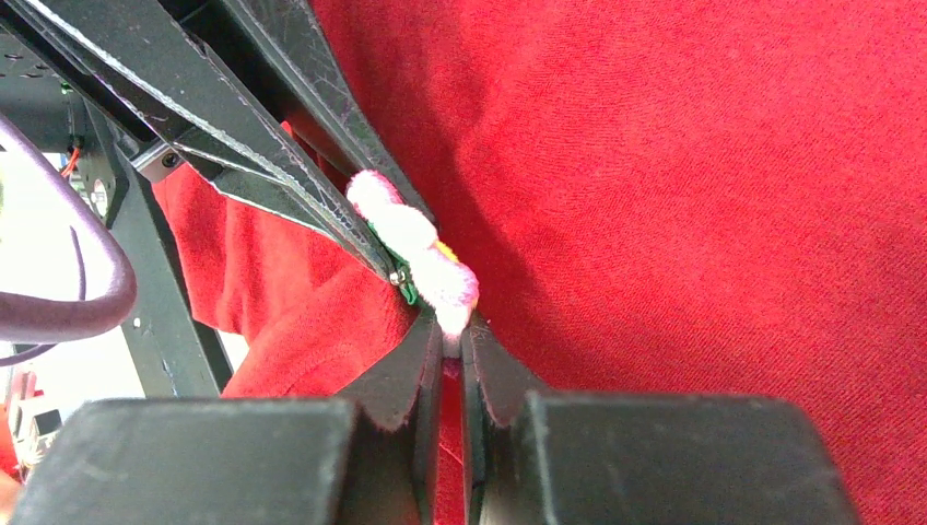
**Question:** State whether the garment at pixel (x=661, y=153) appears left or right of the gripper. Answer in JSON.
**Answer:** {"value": "right"}

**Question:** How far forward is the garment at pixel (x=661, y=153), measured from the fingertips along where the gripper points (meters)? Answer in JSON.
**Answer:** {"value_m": 0.014}

